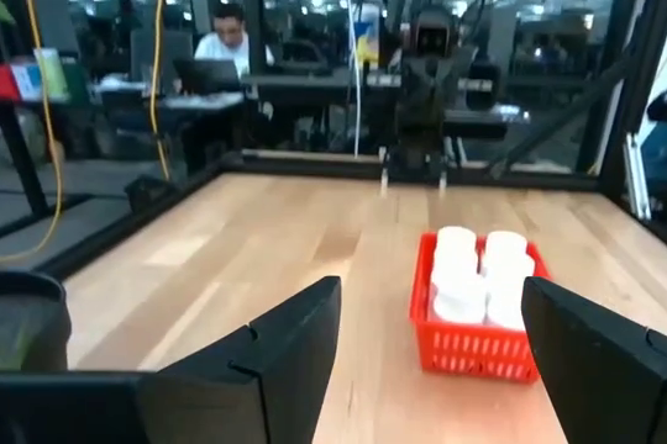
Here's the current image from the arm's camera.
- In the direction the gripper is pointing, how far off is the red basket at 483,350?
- 16 centimeters
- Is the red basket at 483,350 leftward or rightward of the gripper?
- Right
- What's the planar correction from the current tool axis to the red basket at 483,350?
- Right: 6 centimeters, then down: 14 centimeters
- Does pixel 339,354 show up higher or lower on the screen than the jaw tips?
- Lower
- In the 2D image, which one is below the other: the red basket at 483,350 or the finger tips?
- The red basket at 483,350
